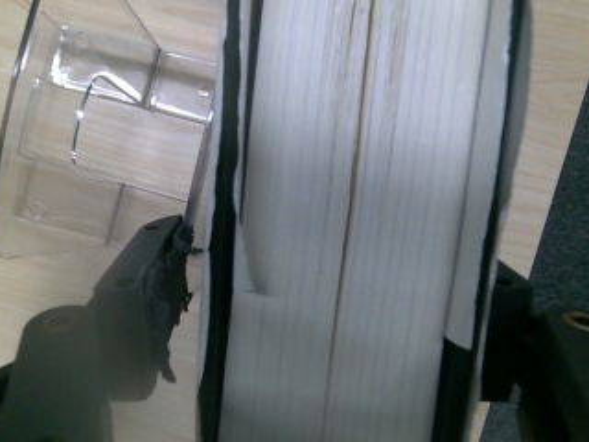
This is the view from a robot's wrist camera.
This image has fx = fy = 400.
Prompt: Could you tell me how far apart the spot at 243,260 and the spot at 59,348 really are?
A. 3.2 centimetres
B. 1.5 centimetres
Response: A

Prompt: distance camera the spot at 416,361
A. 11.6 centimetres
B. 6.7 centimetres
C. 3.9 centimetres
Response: B

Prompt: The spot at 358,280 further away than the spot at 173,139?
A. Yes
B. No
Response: B

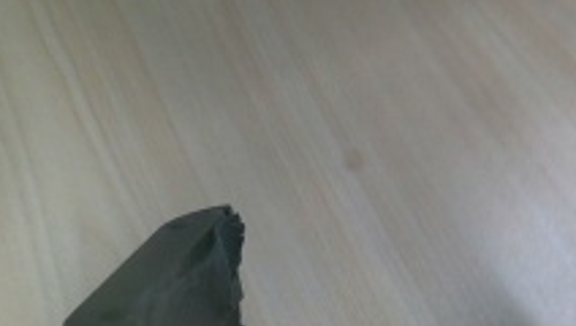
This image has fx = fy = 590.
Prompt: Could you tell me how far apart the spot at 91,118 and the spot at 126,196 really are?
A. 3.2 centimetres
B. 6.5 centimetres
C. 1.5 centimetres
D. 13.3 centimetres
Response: A

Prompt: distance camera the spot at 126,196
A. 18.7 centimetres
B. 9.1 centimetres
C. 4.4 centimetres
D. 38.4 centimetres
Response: A

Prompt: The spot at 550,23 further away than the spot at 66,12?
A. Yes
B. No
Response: B

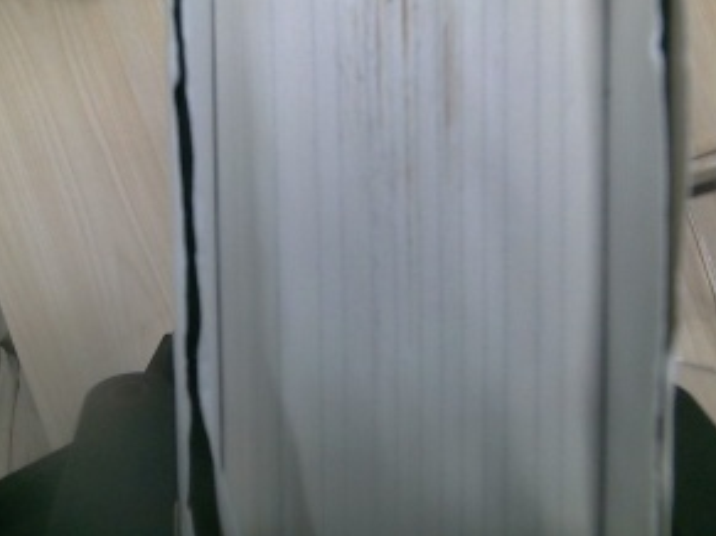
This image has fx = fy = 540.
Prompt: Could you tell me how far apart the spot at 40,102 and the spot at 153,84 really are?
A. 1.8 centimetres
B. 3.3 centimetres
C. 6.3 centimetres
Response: C

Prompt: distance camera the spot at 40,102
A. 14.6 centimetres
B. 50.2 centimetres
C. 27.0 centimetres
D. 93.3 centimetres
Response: C

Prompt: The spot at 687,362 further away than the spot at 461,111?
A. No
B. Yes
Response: B

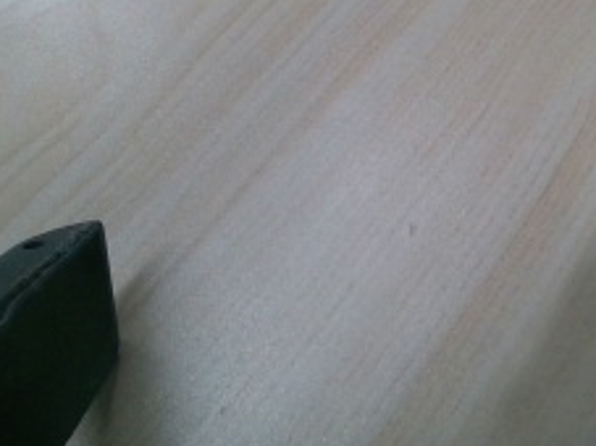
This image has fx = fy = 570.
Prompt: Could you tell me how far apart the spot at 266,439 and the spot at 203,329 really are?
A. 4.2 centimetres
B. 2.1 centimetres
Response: B

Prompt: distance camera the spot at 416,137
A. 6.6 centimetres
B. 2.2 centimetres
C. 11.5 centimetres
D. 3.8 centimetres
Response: C

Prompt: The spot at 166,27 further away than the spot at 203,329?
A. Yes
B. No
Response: A

